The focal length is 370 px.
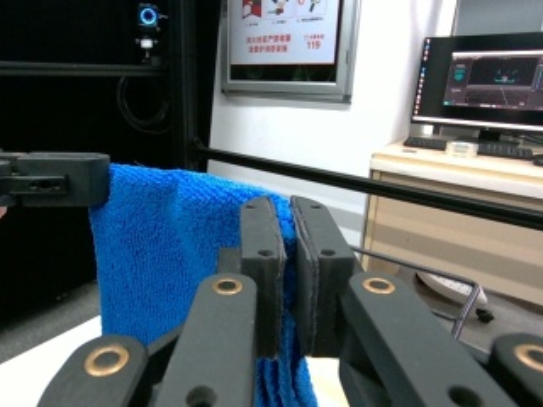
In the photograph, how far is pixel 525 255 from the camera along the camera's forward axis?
1.24 meters

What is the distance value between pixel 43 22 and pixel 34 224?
2.406 ft

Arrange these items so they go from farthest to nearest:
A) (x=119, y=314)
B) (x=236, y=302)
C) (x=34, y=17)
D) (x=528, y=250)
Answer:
(x=528, y=250) > (x=34, y=17) > (x=119, y=314) > (x=236, y=302)

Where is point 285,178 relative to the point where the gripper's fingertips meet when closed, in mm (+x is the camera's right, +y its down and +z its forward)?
(60, -116, 1541)

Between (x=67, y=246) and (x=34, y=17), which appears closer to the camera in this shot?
(x=34, y=17)

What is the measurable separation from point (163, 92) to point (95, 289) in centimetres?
98.7

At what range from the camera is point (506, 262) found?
1273 millimetres

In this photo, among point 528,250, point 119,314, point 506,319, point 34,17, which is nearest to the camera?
point 119,314

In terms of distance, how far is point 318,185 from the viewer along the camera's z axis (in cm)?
157.3

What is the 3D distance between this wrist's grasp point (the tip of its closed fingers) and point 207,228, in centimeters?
3.2

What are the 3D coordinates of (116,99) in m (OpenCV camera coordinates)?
(-0.617, -0.415, 1.421)

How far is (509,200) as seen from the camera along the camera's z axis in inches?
46.42

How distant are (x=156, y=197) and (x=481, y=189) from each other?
1272 mm

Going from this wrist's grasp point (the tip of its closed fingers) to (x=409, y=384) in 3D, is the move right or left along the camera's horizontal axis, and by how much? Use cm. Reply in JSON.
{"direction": "right", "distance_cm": 1.7}

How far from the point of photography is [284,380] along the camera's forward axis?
0.289 feet

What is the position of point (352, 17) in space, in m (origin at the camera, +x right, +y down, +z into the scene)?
(0.276, -0.642, 1.287)

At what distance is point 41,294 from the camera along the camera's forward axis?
1467 mm

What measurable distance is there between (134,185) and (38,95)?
129.5cm

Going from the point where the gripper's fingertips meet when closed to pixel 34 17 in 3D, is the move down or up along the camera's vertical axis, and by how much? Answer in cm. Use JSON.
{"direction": "up", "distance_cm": 60.2}

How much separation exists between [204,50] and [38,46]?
24.85 inches

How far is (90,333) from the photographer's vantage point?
559 millimetres

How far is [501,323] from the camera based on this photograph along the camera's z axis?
65.41 inches

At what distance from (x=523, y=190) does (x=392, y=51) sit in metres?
0.67

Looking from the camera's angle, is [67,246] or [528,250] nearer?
[528,250]

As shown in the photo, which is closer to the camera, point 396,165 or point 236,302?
point 236,302

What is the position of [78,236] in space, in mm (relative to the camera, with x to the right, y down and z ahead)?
(-836, 144, 1544)

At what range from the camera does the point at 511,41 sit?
4.697 ft
